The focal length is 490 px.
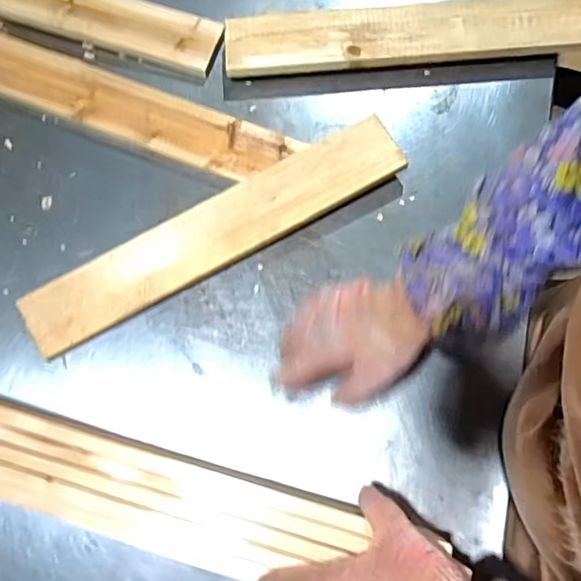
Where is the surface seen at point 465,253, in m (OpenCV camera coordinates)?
(0.141, -0.030, 0.398)

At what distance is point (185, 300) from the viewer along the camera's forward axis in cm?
57.0

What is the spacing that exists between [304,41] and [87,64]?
11.25 inches

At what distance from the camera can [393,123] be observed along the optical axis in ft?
2.057

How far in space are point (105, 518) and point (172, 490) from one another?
0.201 ft

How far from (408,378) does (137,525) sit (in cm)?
29.8

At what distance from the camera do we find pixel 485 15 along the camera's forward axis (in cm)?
63.6

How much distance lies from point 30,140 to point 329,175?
39.0 centimetres

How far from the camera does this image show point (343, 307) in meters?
0.445

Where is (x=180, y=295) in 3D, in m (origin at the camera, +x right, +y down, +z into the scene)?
(-0.127, 0.006, 0.570)

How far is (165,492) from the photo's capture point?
435 millimetres

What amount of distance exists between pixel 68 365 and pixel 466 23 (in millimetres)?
644

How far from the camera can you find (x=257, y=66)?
0.631 metres

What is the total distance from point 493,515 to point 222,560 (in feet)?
0.886

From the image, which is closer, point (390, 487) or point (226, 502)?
point (226, 502)

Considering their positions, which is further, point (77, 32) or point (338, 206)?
point (77, 32)

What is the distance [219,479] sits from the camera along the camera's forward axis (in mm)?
438

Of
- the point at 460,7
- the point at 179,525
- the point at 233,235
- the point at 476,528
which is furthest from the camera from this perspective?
the point at 460,7

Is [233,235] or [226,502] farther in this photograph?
[233,235]

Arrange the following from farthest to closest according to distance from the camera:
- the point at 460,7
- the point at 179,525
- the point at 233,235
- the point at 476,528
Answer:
1. the point at 460,7
2. the point at 233,235
3. the point at 476,528
4. the point at 179,525

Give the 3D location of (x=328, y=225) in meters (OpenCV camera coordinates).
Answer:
(0.045, -0.078, 0.591)

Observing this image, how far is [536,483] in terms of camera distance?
36.8 cm

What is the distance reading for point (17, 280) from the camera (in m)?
0.578
